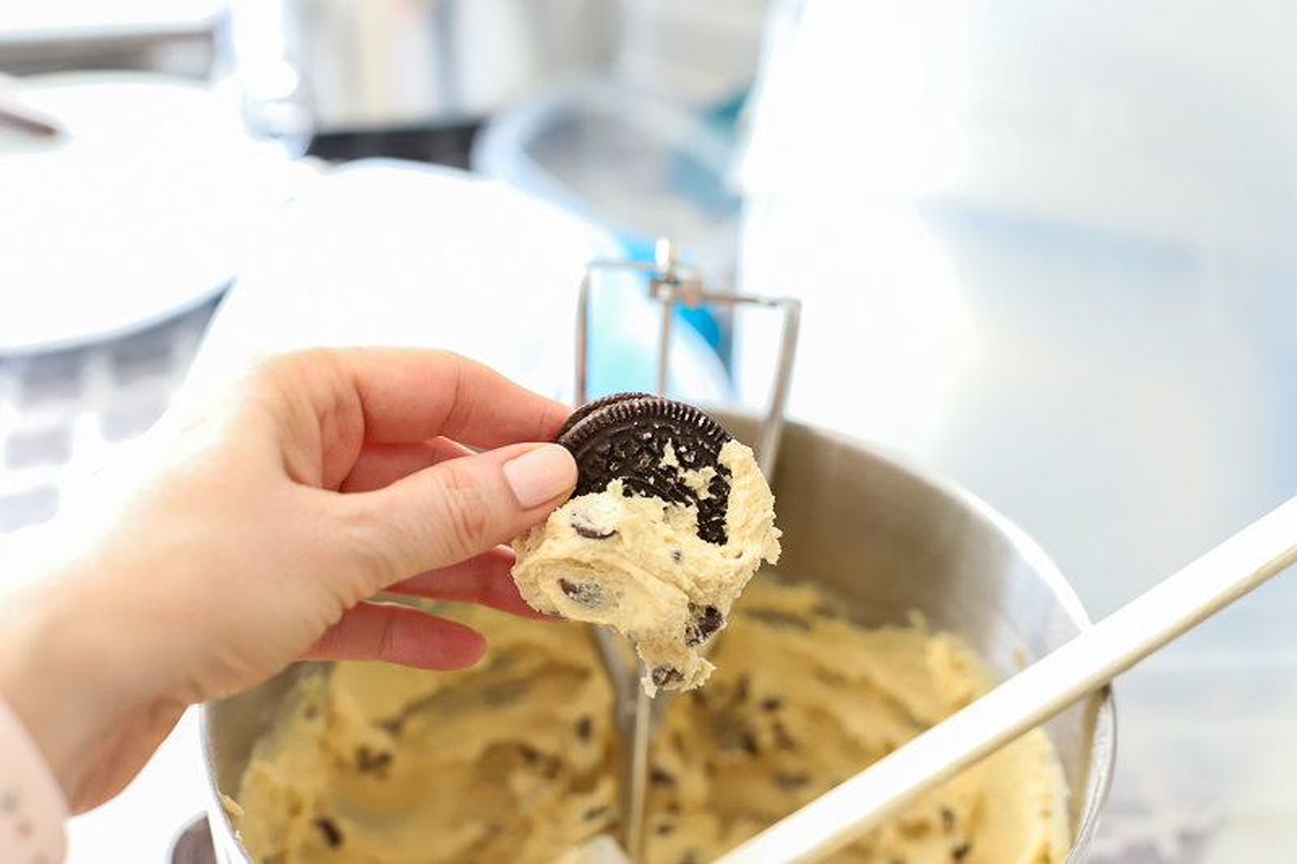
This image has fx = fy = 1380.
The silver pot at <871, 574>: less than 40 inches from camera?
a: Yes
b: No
a
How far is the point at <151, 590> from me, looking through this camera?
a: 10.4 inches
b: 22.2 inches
a
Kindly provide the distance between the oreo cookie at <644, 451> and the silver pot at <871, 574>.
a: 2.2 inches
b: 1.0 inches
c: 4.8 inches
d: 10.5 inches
c
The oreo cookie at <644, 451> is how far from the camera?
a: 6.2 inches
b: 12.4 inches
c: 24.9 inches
b
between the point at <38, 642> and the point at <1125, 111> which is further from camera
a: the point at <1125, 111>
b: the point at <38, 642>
a
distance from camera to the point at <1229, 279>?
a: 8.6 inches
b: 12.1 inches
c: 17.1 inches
c
